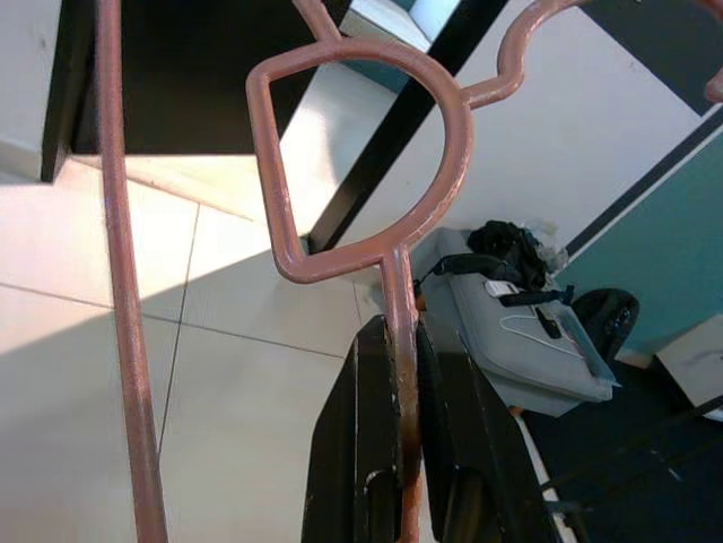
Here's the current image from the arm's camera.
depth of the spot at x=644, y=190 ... 1418mm
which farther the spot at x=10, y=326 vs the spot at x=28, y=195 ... the spot at x=28, y=195
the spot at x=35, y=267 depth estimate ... 949mm
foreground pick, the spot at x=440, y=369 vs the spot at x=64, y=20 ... the spot at x=440, y=369
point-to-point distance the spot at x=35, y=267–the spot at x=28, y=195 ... 202mm
